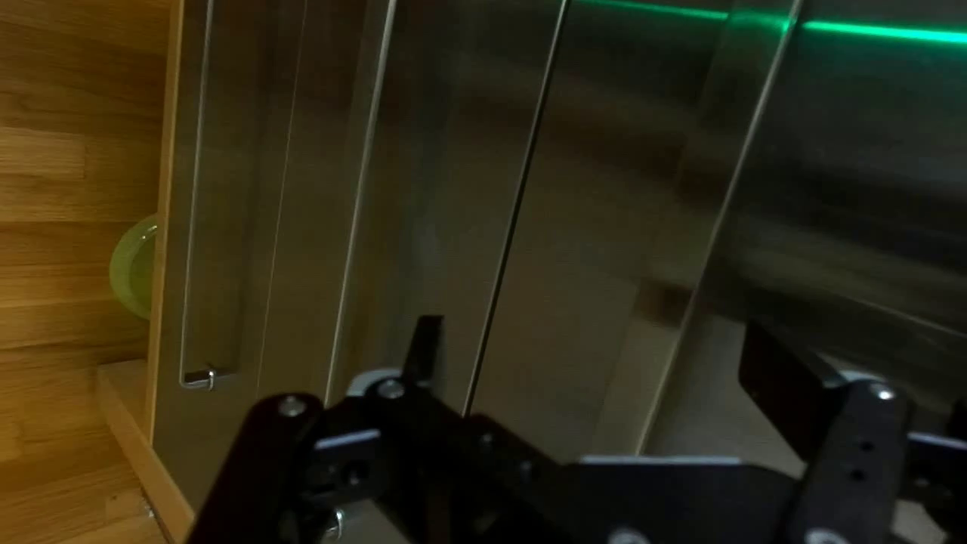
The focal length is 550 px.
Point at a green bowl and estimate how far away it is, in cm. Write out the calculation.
Pixel: (134, 267)
Opposite edges: (128, 310), (134, 225)
Size in the image = sqrt((134 - 128)**2 + (310 - 225)**2) = 85 px
True size ~ 12.5 cm
Depth = focal length * true size / size in the image = 550 * 12.5 / 85 = 80.9 cm
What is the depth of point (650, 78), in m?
0.213
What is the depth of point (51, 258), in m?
0.712
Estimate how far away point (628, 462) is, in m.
0.098
